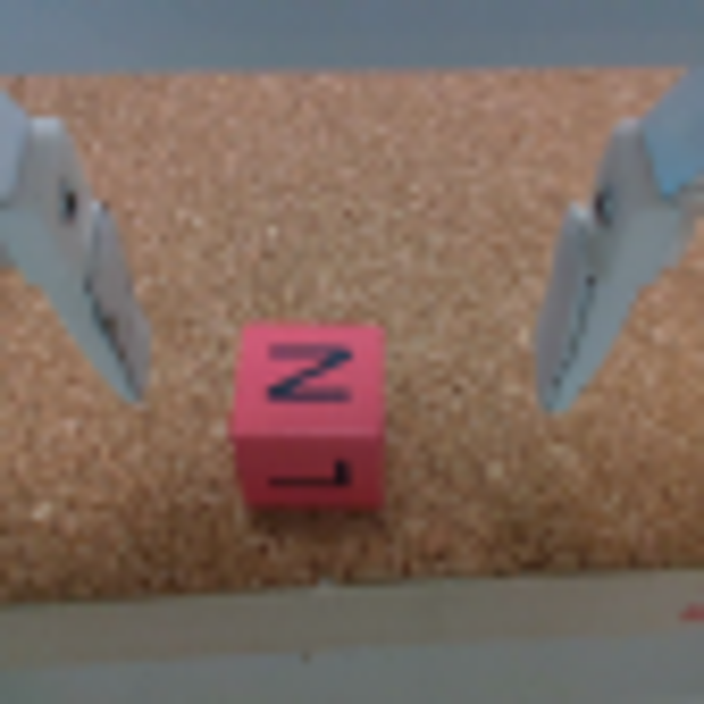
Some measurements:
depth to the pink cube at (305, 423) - 19.5 centimeters
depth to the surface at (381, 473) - 20.4 centimeters
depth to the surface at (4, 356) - 25.2 centimeters
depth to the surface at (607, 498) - 22.4 centimeters
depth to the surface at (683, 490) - 22.6 centimeters
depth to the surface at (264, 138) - 31.3 centimeters
